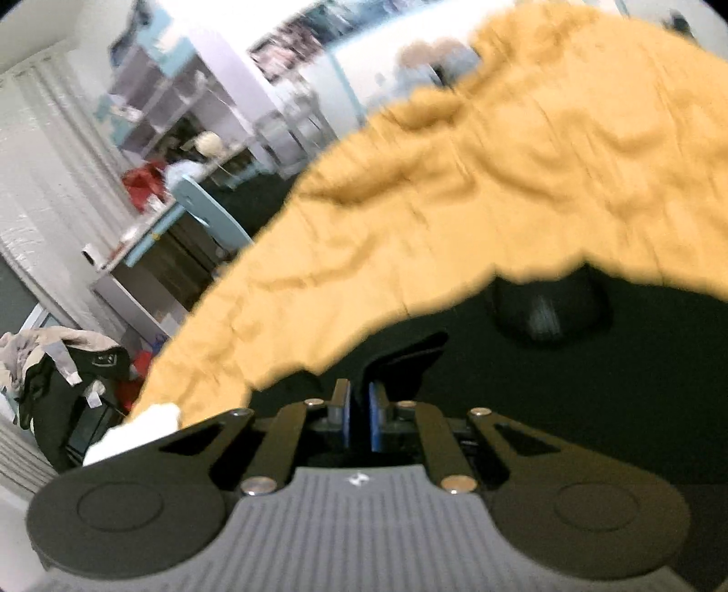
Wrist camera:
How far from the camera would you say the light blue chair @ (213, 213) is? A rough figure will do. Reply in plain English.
The light blue chair @ (213, 213) appears at a camera distance of 115 centimeters.
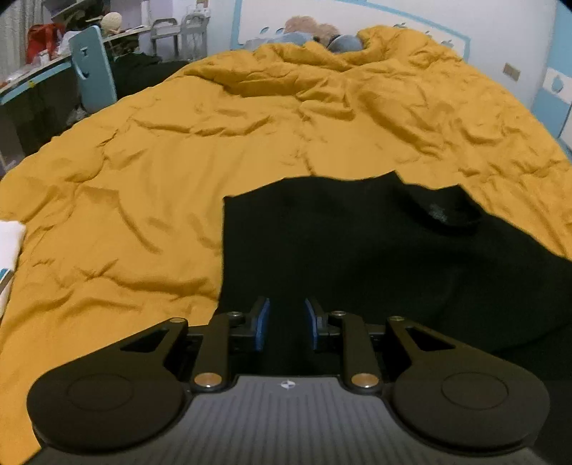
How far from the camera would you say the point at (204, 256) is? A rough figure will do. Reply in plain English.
The point at (204, 256) appears at a camera distance of 25 centimeters.
